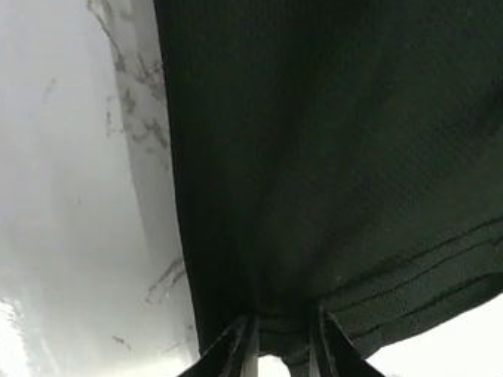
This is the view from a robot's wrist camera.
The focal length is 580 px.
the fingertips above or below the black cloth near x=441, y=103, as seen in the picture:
below
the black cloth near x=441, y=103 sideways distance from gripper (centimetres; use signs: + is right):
+3.7
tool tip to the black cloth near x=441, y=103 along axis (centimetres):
2.9
